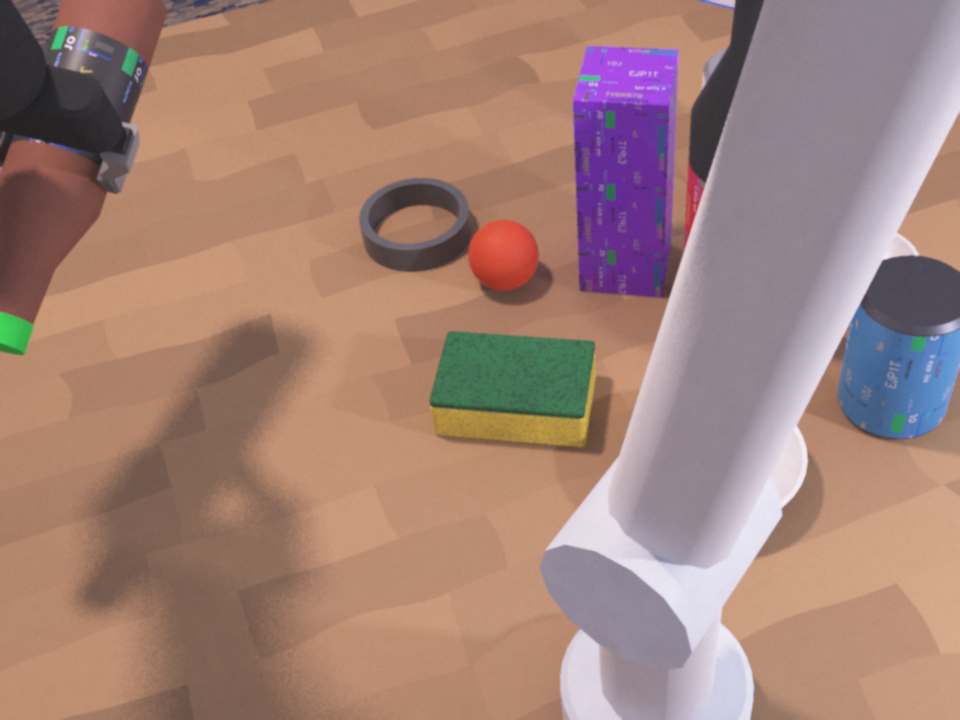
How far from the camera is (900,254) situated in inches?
37.46

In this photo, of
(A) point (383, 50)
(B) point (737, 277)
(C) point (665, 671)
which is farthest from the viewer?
(A) point (383, 50)

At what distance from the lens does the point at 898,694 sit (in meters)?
0.719

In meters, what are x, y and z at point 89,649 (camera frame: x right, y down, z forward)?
(-0.250, 0.185, 0.786)

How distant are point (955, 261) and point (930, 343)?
0.714 ft

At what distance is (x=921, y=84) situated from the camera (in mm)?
329

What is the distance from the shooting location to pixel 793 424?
476 millimetres

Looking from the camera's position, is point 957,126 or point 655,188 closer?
point 655,188

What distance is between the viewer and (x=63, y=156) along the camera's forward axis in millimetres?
707

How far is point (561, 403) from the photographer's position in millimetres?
844

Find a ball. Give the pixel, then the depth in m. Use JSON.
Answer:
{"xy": [503, 255], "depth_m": 0.939}

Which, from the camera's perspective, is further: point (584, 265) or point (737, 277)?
point (584, 265)

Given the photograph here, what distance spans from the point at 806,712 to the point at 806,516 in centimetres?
14.0

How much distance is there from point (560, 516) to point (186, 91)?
63.4 centimetres

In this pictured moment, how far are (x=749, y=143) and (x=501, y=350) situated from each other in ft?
1.702

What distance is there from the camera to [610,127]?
849mm

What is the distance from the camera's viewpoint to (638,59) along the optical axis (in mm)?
865

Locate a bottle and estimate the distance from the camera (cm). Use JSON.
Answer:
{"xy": [63, 177], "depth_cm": 70.5}

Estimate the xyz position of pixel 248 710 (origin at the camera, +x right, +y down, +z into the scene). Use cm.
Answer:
(-14.1, 21.3, 74.7)
